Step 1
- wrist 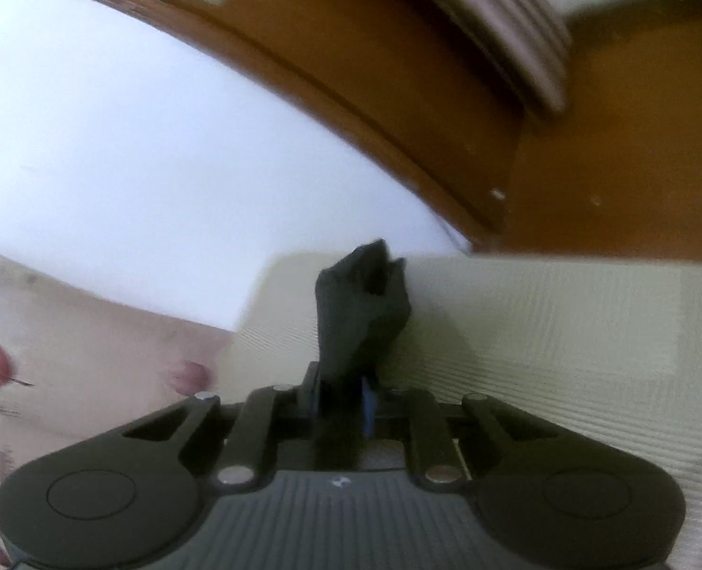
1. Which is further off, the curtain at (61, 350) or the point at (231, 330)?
point at (231, 330)
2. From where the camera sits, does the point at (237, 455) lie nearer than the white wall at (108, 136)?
yes
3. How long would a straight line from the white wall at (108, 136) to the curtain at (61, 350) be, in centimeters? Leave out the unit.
35.8
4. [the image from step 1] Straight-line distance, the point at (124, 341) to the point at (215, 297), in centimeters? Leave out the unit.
17.5
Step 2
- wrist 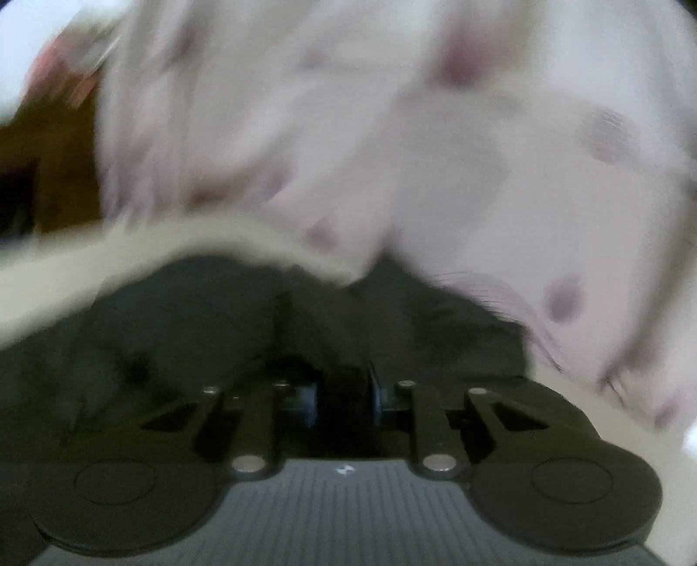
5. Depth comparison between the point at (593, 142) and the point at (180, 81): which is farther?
point at (180, 81)
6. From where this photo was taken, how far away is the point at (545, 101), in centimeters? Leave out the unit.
29.9
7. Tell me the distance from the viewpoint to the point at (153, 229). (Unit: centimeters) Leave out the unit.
50.5
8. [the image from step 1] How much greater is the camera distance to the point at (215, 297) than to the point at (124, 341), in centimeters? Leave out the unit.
10.1
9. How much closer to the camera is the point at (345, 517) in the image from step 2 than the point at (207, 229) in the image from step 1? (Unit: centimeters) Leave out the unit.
51.4
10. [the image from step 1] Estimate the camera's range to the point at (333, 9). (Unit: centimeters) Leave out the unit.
62.3
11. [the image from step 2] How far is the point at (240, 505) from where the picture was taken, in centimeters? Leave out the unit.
4.3
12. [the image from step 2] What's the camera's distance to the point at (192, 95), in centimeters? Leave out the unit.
51.4
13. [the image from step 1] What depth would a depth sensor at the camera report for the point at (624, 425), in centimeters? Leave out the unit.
10.0
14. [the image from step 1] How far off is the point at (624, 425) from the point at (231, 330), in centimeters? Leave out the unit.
57.6
